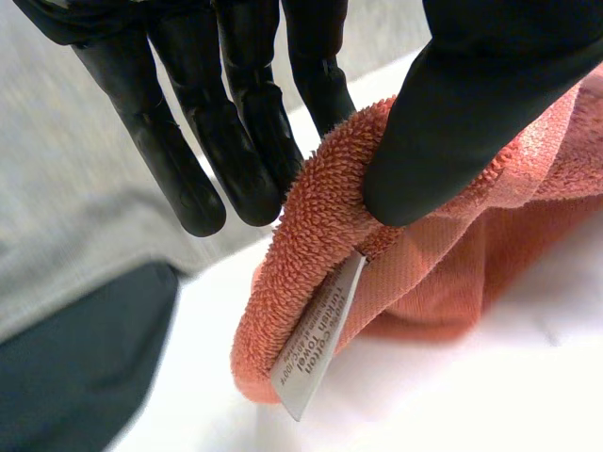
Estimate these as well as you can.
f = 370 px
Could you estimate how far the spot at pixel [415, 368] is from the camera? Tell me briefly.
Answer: Roughly 284 millimeters from the viewpoint.
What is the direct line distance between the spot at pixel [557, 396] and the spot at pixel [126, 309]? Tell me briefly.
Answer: Roughly 346 millimeters.
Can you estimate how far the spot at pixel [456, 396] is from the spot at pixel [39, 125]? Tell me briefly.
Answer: About 702 millimeters.
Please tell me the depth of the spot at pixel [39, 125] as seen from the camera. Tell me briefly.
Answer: It's 601 millimeters away.
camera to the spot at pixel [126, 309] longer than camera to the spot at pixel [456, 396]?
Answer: Yes.
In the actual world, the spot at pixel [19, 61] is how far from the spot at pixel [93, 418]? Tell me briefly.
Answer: It comes to 546 millimeters.
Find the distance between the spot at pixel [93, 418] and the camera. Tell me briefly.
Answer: Approximately 290 millimeters.
